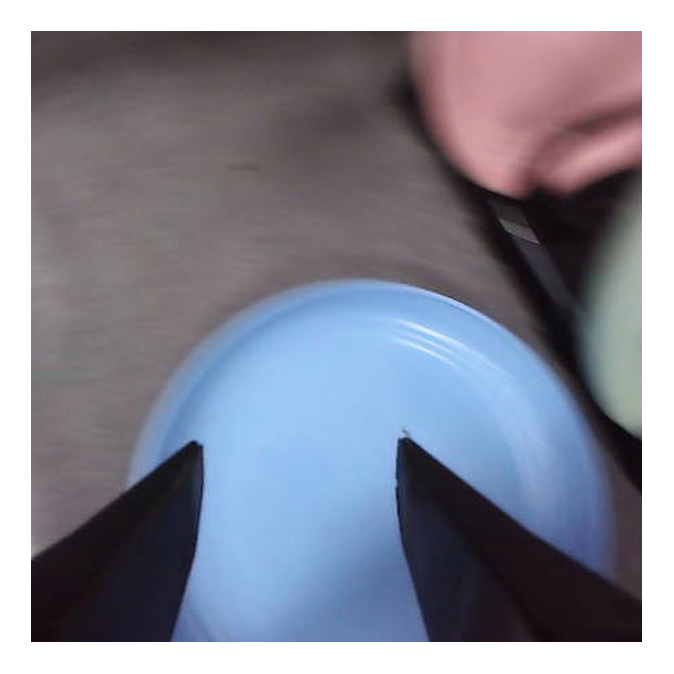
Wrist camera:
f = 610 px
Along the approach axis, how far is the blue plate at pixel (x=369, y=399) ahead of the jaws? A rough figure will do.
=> Estimated 14 centimeters.
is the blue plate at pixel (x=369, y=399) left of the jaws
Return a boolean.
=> false
